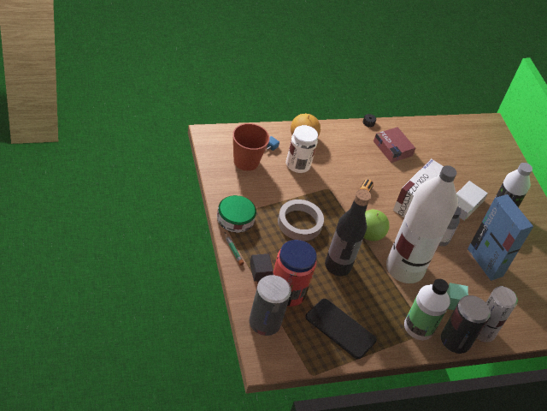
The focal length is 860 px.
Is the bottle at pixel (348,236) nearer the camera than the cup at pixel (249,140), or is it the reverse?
bottle
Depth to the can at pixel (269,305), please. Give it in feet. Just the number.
5.4
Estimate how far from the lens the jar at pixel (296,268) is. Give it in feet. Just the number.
5.5
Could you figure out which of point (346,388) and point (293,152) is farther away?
point (346,388)
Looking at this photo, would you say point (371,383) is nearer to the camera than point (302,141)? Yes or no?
No.
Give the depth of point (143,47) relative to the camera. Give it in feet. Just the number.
11.5
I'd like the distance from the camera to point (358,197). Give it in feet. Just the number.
5.5
